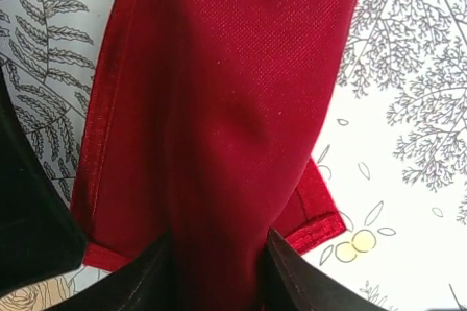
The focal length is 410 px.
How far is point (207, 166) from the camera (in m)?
0.118
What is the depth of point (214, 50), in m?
0.110
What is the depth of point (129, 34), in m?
0.125
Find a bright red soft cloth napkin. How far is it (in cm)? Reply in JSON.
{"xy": [226, 34], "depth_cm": 11.0}
